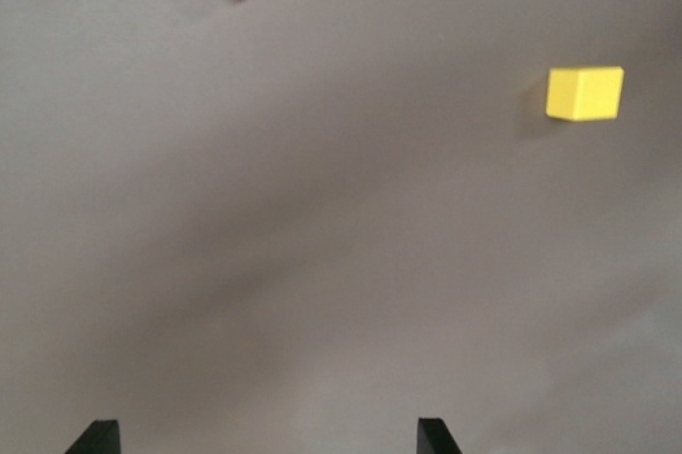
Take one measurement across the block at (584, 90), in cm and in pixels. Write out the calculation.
True size ≈ 5.2 cm
Opposite edges: (584, 66), (584, 119)
Size in pixels = 119 - 66 = 53 px
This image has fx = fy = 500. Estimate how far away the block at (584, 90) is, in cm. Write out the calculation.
Depth = focal length * true size / size in pixels = 500 * 5.2 / 53 = 49.1 cm
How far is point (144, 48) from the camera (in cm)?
45.0
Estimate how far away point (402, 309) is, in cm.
59.7
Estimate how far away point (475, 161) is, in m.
0.551
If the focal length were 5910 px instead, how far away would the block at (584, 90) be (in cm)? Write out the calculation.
Depth = focal length * true size / size in pixels = 5910 * 5.2 / 53 = 579.8 cm
